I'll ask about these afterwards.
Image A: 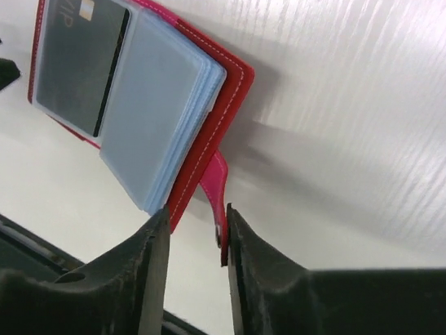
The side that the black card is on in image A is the left.
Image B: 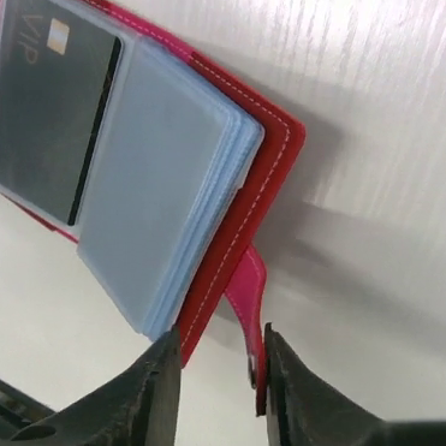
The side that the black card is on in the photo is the left.
